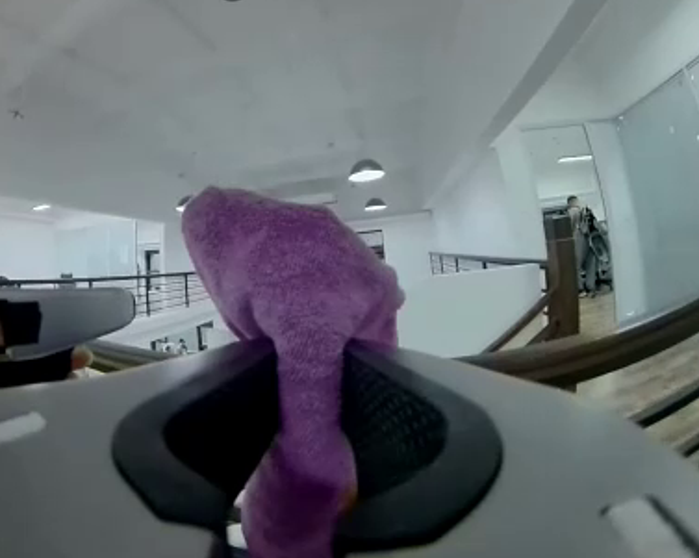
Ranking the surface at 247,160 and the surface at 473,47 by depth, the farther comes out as the surface at 247,160.
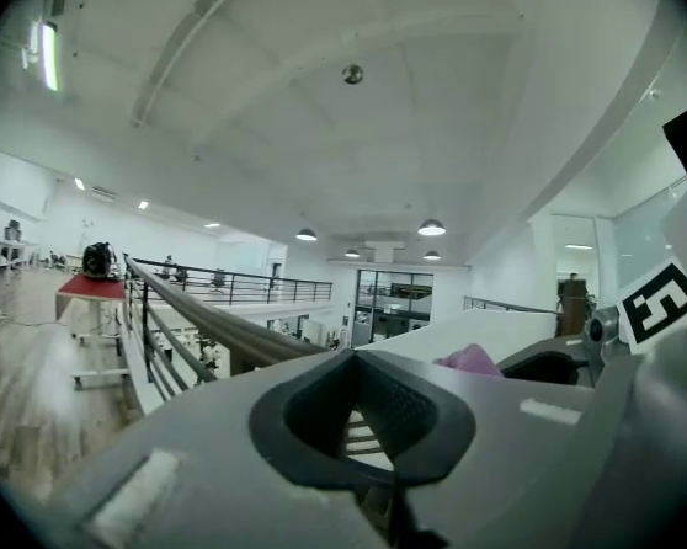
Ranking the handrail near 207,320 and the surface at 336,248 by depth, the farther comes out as the surface at 336,248.
